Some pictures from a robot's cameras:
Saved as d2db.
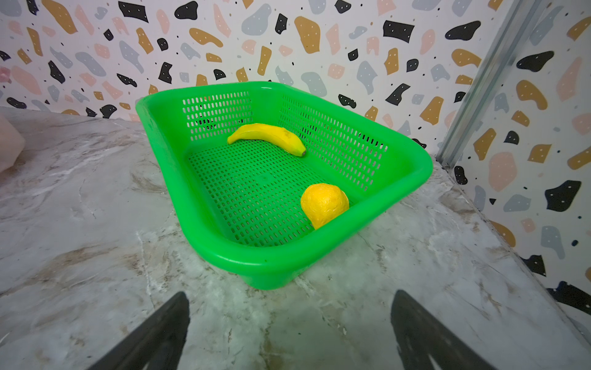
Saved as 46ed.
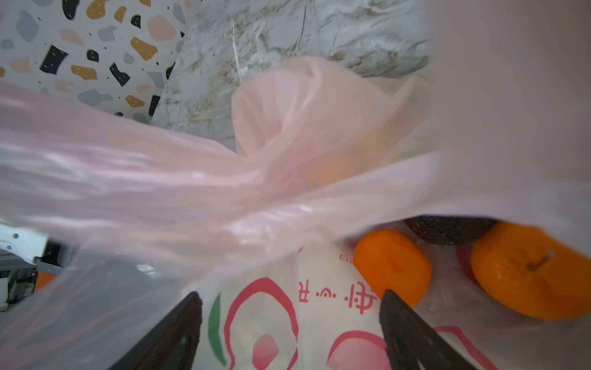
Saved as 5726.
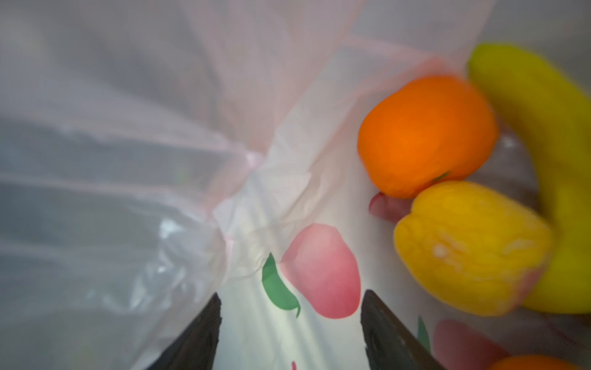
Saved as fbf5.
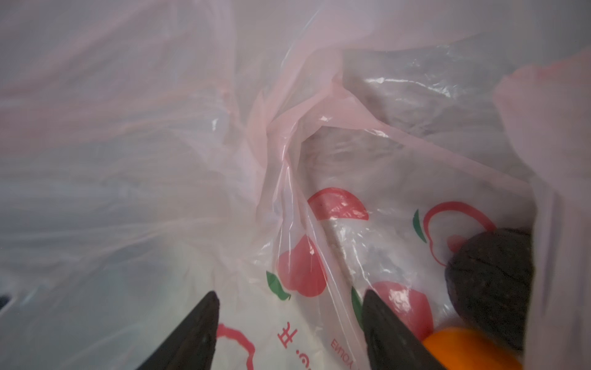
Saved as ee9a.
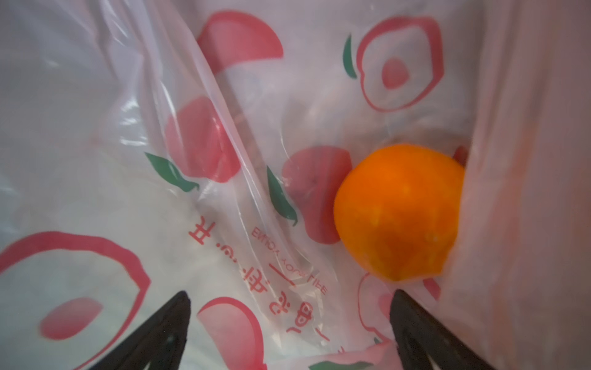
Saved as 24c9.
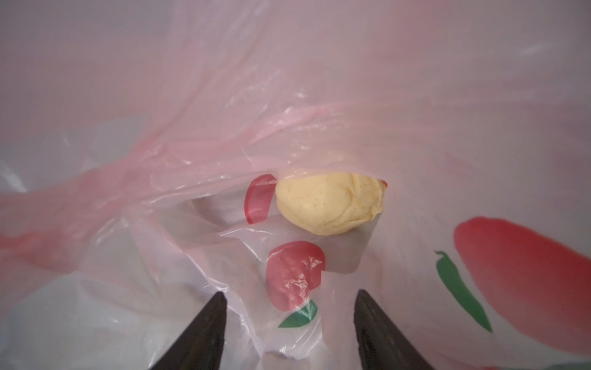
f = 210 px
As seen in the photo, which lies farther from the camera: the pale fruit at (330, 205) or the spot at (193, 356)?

pale fruit at (330, 205)

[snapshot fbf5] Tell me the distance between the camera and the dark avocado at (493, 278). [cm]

12.1

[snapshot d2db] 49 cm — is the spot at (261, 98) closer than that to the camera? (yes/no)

yes

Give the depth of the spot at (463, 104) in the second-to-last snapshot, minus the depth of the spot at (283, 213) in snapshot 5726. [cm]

-10.6

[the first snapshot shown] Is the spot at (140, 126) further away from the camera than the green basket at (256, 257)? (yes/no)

yes

